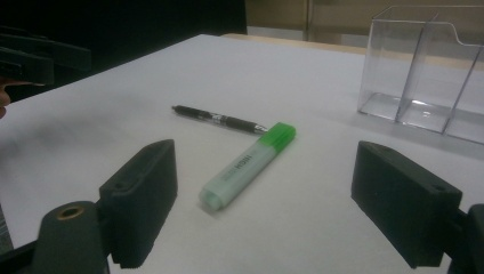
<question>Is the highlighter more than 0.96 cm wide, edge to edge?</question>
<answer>yes</answer>
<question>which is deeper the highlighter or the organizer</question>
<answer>the organizer</answer>
